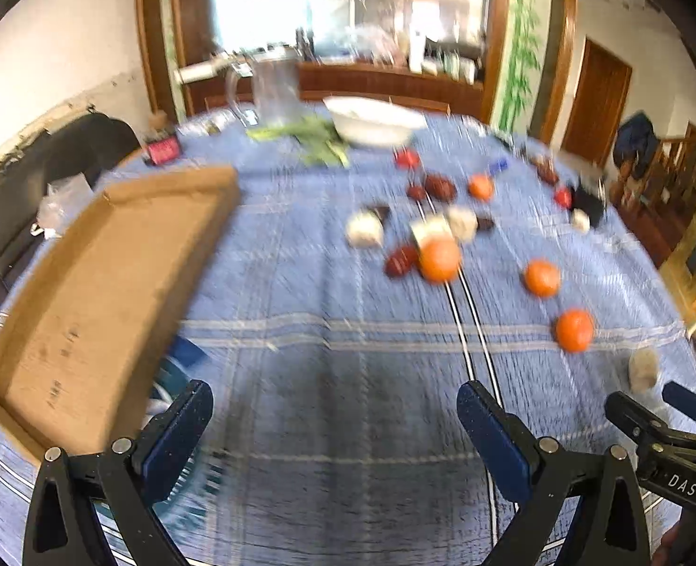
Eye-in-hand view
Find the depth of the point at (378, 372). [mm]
Maybe 164 mm.
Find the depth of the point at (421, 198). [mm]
Maybe 287 mm.
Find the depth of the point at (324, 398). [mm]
Maybe 152 mm.
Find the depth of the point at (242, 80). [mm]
Maybe 847 mm.
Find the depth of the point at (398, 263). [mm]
Maybe 208 mm.
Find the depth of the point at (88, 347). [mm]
Maybe 153 mm.
